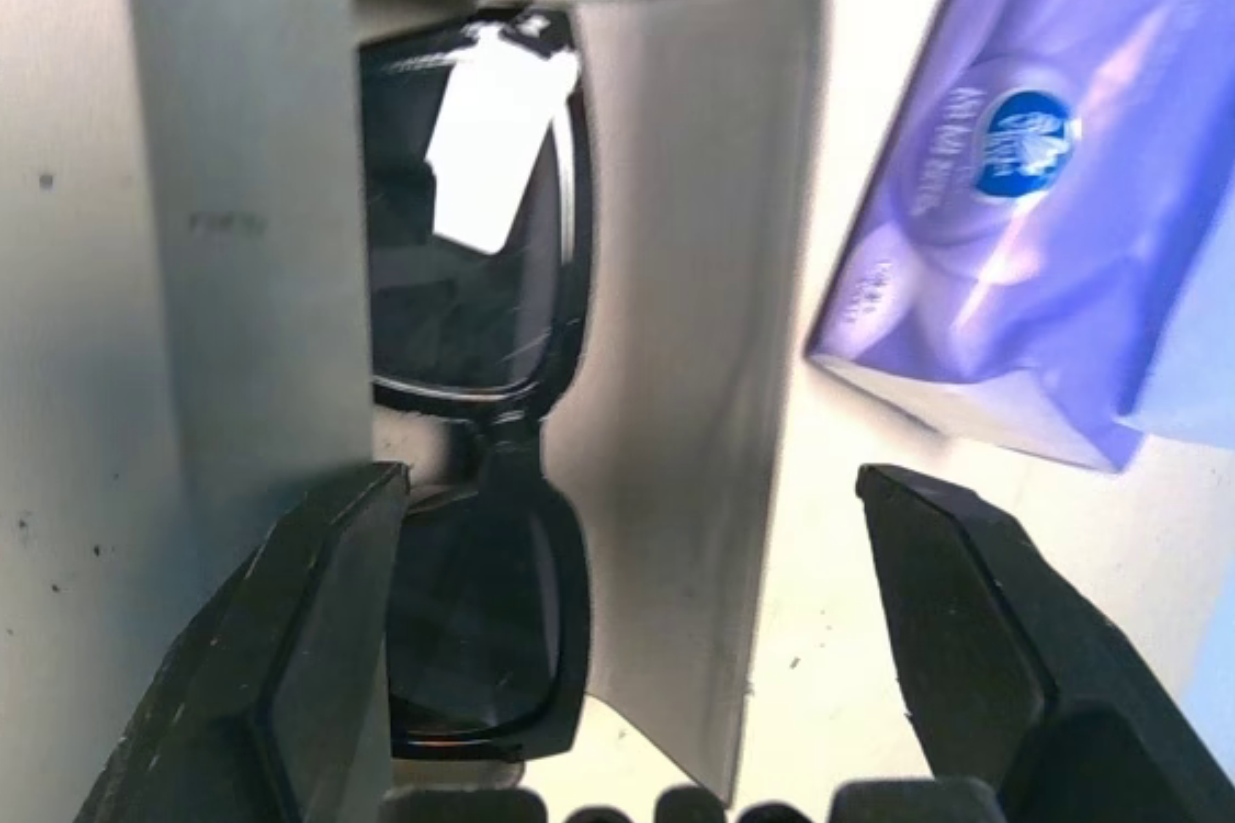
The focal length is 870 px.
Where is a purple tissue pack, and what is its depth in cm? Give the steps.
Location: (1058, 163)
Edges: (899, 120), (1206, 224)
Size in the image = √((1206 − 899)² + (224 − 120)²) = 324 px
True size ≈ 7.8 cm
Depth = focal length × true size / size in the image = 870 × 7.8 / 324 = 20.9 cm
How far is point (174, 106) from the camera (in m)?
0.105
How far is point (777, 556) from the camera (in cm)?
26.0
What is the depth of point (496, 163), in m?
0.131
